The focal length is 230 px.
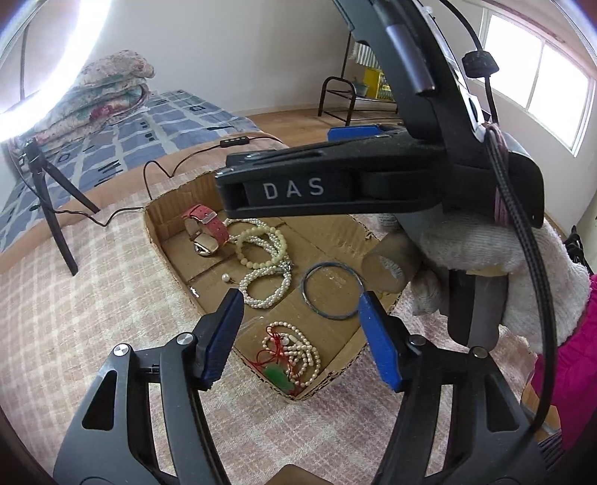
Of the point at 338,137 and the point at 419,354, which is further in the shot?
the point at 338,137

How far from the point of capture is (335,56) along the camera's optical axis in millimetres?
1649

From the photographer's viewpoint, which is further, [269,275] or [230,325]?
[269,275]

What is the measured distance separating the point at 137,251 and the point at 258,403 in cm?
23.9

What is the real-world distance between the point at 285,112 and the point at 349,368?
1.954 metres

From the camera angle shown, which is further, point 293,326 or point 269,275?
point 269,275

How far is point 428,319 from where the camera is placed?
0.240 metres

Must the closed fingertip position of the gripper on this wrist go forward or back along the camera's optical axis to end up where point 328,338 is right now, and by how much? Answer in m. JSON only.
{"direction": "forward", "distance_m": 0.077}

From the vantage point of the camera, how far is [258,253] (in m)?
0.274

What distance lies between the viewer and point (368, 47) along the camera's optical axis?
51.75 inches

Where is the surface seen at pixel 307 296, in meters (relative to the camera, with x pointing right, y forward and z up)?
(0.009, 0.237, -0.064)

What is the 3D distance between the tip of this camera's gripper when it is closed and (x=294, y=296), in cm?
10.9

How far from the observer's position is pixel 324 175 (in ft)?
0.219

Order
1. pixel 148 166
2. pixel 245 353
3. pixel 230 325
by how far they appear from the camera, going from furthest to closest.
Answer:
pixel 148 166
pixel 245 353
pixel 230 325

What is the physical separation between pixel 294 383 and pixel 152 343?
0.478ft

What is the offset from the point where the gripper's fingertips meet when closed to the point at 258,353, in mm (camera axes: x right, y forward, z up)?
(-37, 58, -73)

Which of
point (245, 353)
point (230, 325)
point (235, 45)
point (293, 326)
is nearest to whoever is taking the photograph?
point (230, 325)

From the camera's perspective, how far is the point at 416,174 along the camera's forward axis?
58 millimetres

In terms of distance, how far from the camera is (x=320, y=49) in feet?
4.971

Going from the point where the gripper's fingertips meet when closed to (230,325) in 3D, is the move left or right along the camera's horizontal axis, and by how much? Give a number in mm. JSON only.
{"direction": "left", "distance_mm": 31}

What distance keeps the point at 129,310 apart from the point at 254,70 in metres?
1.759

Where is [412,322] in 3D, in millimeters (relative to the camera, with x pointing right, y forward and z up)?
(133, 234, -103)

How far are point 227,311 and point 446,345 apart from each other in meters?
0.253

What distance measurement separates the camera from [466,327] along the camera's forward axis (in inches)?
4.04

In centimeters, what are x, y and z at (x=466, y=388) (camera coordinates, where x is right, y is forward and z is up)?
(5.8, 5.0, -5.3)

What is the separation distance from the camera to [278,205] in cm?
7.6

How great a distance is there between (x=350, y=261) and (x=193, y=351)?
220 millimetres
